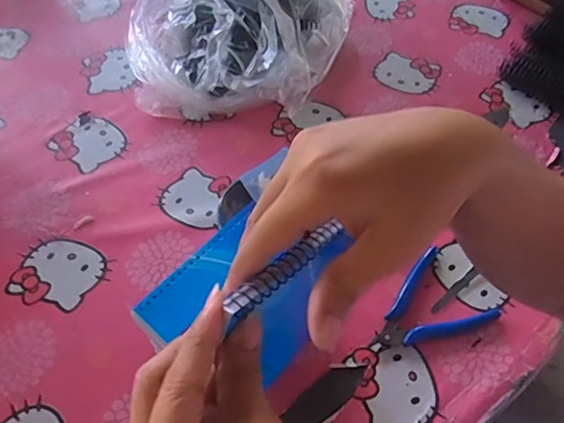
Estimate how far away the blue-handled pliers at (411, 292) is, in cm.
47.7
